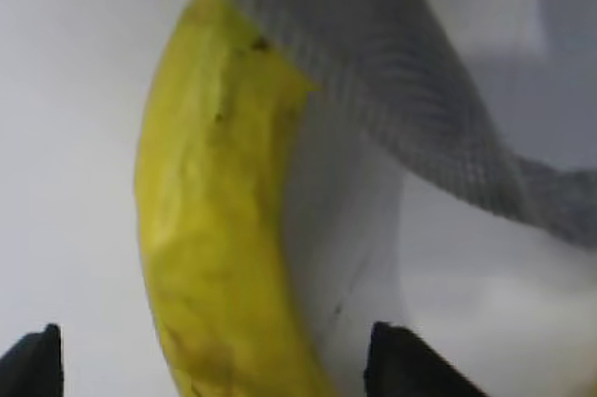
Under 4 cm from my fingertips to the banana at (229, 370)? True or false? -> true
